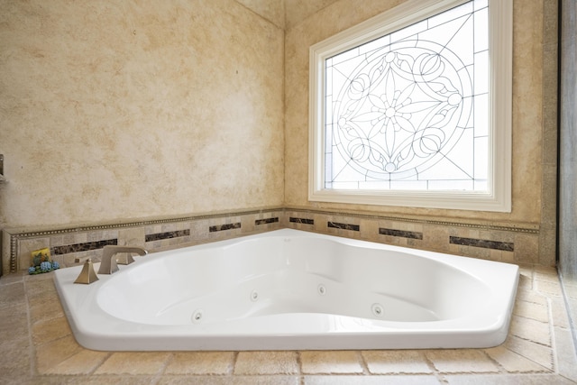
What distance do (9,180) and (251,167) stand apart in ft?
4.67

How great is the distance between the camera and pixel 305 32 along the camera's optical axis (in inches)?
91.8

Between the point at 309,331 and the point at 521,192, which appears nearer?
the point at 309,331

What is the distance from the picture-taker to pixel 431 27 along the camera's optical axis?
1.71 meters

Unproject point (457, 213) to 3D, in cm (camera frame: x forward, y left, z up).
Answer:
(154, -100, -12)

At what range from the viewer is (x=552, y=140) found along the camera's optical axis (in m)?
1.25

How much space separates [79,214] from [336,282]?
1.57 metres

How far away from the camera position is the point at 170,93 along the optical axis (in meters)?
1.70

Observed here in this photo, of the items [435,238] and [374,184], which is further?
[374,184]

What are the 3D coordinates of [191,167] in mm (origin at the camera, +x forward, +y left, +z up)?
(1827, 679, 177)

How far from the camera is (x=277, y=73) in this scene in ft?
7.98

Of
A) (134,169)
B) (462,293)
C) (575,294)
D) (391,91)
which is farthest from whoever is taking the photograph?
(391,91)

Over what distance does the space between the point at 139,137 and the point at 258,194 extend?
3.31 ft

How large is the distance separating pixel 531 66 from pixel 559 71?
0.11 metres

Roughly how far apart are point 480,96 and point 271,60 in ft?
5.46

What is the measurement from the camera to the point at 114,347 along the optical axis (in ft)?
2.17

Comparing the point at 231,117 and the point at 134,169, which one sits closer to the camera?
the point at 134,169

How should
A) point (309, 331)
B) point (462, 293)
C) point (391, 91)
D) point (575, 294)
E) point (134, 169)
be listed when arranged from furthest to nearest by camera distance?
point (391, 91), point (134, 169), point (462, 293), point (575, 294), point (309, 331)

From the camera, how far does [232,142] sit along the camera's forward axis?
6.81ft

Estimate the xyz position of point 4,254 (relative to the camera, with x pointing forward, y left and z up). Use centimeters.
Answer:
(120, 131, -29)

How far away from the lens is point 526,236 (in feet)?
4.37

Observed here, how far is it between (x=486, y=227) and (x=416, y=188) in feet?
1.48

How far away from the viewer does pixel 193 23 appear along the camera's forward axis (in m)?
1.81
